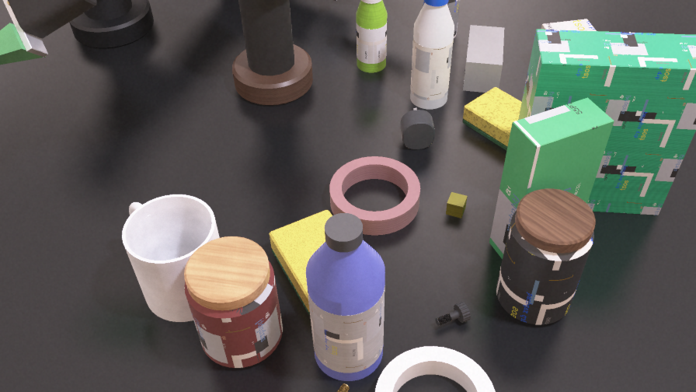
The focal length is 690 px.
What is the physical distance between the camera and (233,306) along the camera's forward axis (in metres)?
0.58

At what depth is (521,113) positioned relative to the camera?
29.53 inches

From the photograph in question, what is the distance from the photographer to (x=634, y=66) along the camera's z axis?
25.20 inches

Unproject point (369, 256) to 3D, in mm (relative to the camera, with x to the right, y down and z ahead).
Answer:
(17, 49, 554)

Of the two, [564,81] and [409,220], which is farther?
[409,220]

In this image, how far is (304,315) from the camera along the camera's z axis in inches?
27.20

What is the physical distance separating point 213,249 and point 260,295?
0.06m

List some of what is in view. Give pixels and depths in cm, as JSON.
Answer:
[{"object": "mug", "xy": [165, 240], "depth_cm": 71.8}, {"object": "jar", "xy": [544, 255], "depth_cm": 60.1}, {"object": "bottle", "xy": [346, 301], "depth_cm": 54.9}, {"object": "box", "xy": [632, 96], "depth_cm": 66.4}]

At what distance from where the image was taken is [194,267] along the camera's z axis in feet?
1.97

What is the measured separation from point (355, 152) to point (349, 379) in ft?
1.04

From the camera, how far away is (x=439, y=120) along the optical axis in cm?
90.0

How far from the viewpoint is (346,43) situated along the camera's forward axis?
102.9 cm

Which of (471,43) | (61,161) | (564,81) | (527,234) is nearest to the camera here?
(527,234)

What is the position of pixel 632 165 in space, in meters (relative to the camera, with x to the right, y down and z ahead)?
(0.301, -0.032, 0.725)

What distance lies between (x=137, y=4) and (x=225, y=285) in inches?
25.10

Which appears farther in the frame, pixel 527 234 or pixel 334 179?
pixel 334 179

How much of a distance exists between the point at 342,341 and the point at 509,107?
0.42 m
